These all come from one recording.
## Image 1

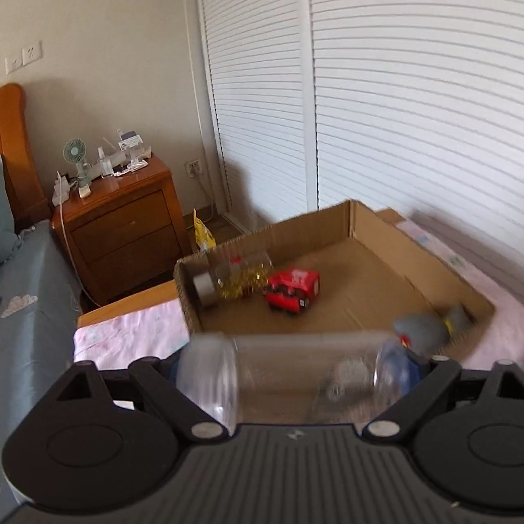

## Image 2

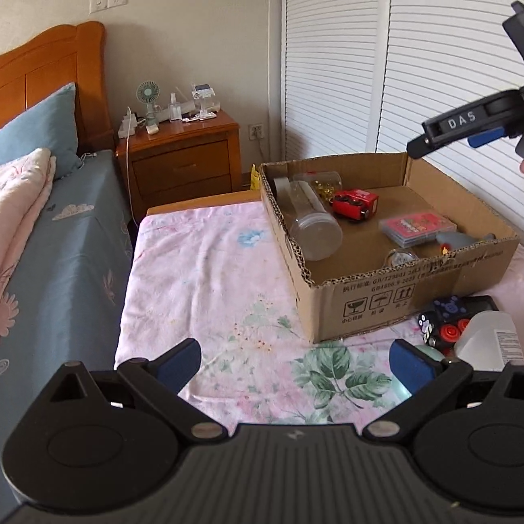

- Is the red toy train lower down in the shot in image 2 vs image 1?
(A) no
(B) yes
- A
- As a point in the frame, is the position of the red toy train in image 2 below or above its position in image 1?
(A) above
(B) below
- A
